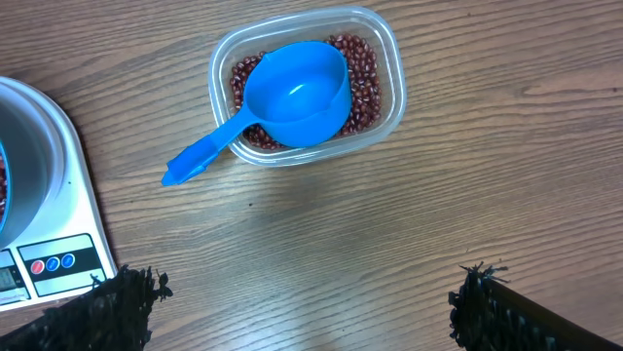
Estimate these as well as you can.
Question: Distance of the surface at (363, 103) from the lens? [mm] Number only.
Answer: 292

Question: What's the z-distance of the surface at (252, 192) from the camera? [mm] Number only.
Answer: 335

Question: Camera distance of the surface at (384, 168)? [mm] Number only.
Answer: 346

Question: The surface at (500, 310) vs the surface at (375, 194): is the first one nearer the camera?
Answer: Yes.

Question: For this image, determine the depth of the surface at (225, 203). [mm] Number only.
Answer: 333

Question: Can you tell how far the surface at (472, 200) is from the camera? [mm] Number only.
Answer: 358

